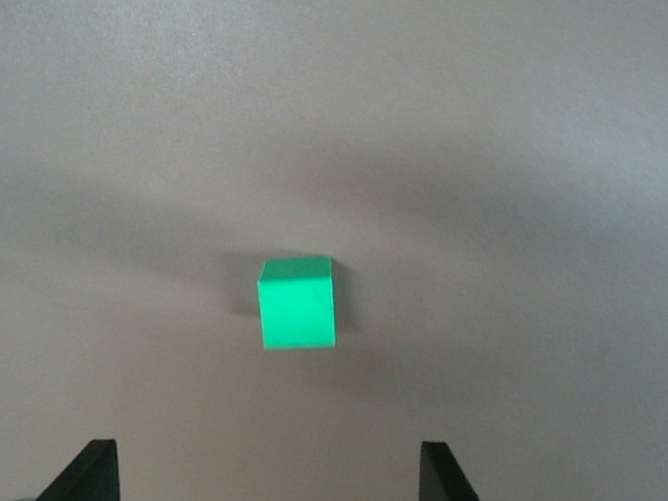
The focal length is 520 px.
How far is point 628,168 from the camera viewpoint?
9.85 inches

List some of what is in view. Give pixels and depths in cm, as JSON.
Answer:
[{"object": "green cube", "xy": [298, 302], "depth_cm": 22.5}]

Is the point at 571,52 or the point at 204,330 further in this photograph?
the point at 204,330

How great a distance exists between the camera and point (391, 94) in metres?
0.240

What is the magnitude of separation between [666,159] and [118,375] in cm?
30.1

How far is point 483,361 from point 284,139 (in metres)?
0.157

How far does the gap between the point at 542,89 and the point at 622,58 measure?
0.114 feet

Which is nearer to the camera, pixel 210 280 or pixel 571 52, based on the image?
pixel 571 52

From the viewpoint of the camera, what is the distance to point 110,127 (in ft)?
0.798

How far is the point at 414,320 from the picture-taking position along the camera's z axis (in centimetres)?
27.3

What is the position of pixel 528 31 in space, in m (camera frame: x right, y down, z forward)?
(0.084, -0.095, 0.233)

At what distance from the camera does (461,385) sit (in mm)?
284

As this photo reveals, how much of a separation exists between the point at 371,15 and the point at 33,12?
0.152 meters

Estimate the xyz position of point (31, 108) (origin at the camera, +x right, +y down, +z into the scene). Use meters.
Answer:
(-0.146, -0.069, 0.241)

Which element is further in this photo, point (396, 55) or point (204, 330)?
point (204, 330)

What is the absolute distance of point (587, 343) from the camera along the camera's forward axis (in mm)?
277

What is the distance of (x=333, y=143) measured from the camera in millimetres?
246

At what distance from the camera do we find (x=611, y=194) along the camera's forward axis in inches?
9.98
